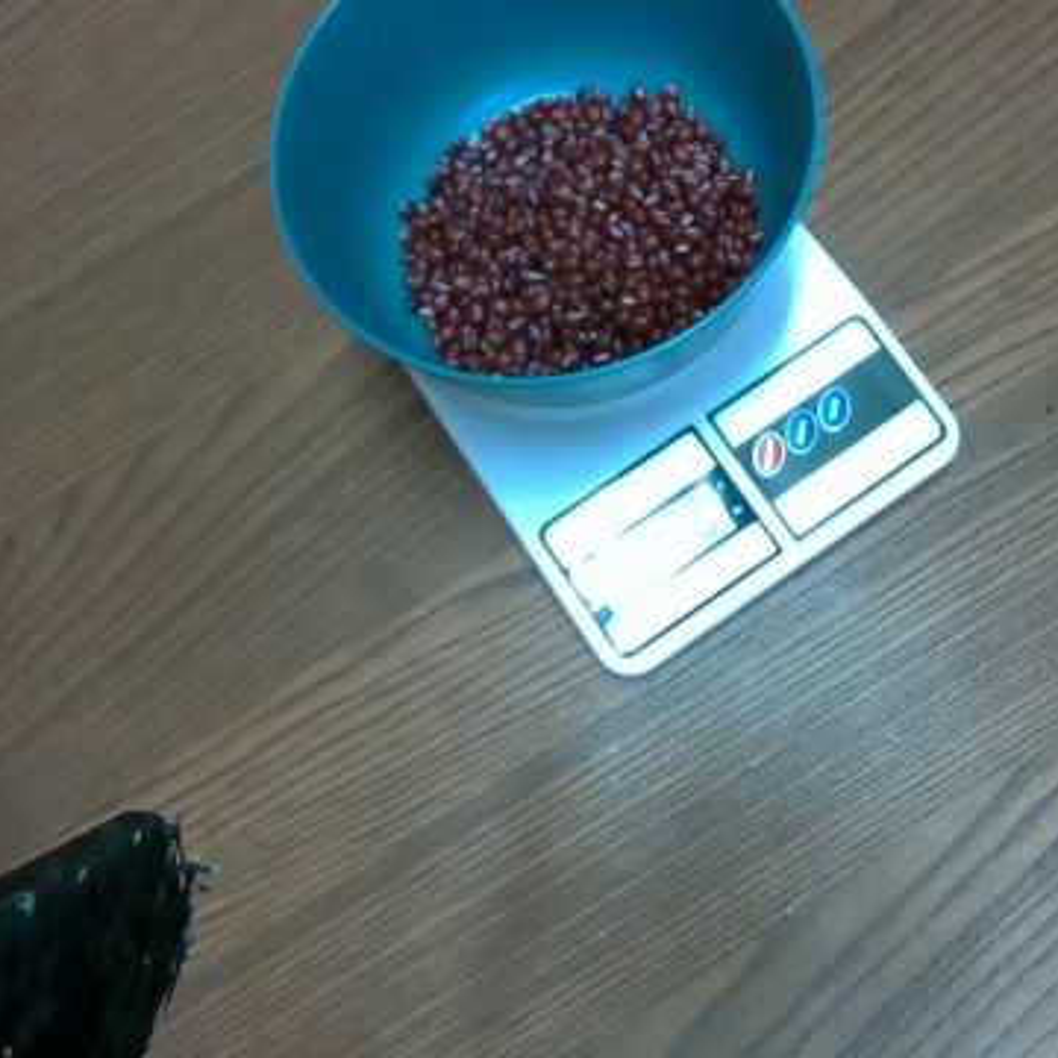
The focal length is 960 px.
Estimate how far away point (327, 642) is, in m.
0.360
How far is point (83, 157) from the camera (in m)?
0.427
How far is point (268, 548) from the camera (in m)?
0.372
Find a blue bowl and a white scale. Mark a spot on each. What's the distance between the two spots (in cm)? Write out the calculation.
Blue bowl: pixel (415, 69), depth ≈ 33.4 cm
White scale: pixel (677, 489), depth ≈ 34.2 cm
Gap in the image plane ≈ 17.4 cm
Depth gap = 34.2 − 33.4 = 0.8 cm
Distance = √(gap in the image plane² + depth gap²) = √(17.4² + 0.8²) = 17.4 cm
